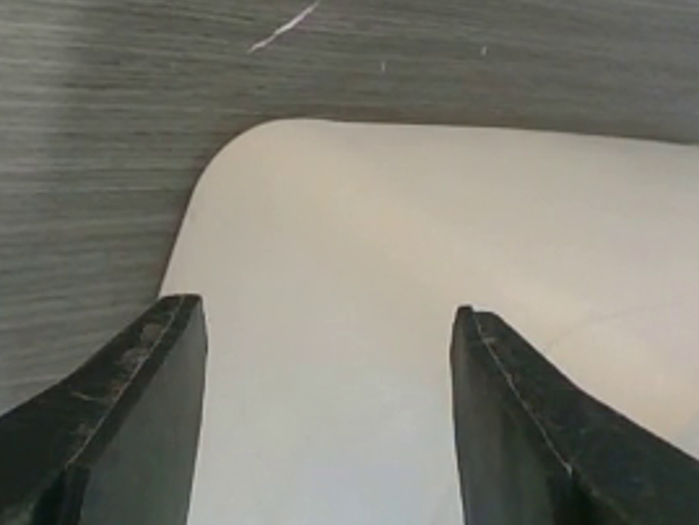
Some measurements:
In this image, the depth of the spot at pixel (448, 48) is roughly 33.3cm.
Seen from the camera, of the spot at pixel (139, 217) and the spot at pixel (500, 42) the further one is the spot at pixel (500, 42).
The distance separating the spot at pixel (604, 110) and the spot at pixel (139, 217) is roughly 19.8cm.
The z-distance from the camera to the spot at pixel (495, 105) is 36.0cm.
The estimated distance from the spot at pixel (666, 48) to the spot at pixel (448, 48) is 11.8cm.
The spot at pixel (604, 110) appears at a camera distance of 39.9cm.
